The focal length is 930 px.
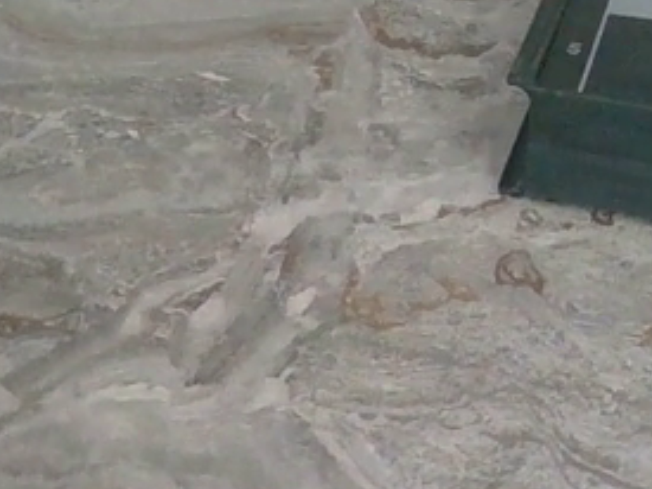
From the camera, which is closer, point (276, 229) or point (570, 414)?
point (570, 414)

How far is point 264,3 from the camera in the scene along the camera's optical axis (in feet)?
1.207

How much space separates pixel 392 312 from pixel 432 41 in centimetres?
12.9

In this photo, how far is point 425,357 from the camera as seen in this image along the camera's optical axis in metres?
0.241

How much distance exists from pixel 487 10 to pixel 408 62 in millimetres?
43

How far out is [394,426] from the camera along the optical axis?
0.743 feet

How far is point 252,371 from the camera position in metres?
0.242

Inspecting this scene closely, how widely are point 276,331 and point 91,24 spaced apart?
17.7 centimetres

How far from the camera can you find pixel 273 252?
0.271 meters

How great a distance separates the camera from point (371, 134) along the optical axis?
0.307 metres

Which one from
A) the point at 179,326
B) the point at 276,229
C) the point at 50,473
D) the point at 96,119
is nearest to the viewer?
the point at 50,473

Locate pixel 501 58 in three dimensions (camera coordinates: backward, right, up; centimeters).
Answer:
(-33.0, 6.1, 6.5)

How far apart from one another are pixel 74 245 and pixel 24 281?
0.061 ft

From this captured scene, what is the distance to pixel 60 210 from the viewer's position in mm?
292

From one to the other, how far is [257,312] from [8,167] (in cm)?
11.0

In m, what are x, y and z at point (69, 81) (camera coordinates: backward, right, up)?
(-0.340, -0.093, 0.059)

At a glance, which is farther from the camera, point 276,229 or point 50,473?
point 276,229

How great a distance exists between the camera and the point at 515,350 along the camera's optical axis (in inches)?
9.45

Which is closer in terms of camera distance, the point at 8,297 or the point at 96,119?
the point at 8,297

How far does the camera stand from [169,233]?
0.919 ft

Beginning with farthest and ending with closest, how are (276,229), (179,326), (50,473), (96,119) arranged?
(96,119), (276,229), (179,326), (50,473)

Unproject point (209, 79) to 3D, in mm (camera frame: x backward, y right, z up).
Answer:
(-334, -41, 58)
